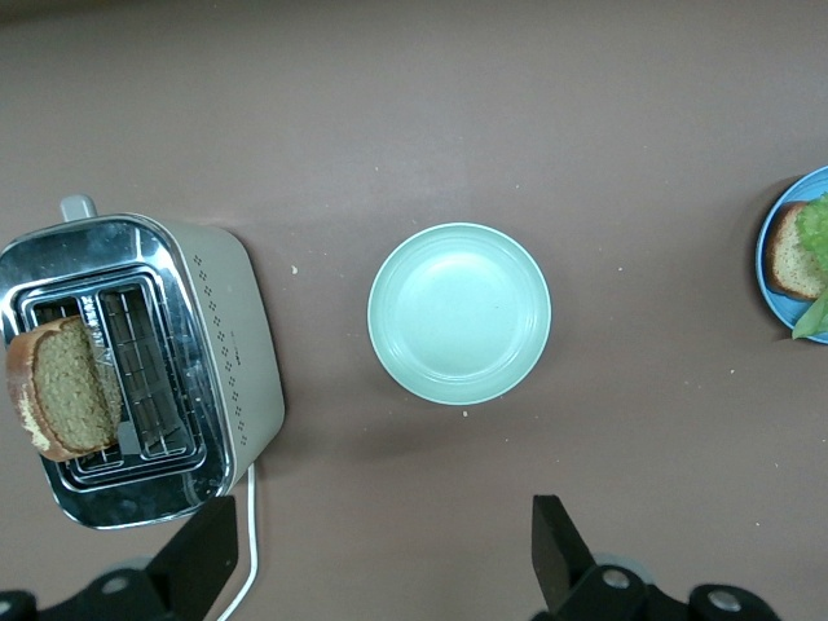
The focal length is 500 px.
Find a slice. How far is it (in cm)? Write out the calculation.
Pixel: (65, 393)
Edges: (39, 326), (89, 452)
Size in the image = √((89 - 39)² + (452 - 326)²) = 136 px
Real size ≈ 10.1 cm
Distance from the camera = focal length · real size / size in the image = 500 · 10.1 / 136 = 37.1 cm
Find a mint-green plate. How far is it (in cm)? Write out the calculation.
Pixel: (458, 303)
Edges: (394, 379), (523, 250)
Size in the image = √((523 - 394)² + (379 - 250)²) = 182 px
Real size ≈ 19.8 cm
Distance from the camera = focal length · real size / size in the image = 500 · 19.8 / 182 = 54.4 cm
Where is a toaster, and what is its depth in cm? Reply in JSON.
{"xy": [164, 294], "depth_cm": 38.1}
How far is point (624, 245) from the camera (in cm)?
55.8
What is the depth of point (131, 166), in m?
0.55
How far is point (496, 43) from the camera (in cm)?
53.4
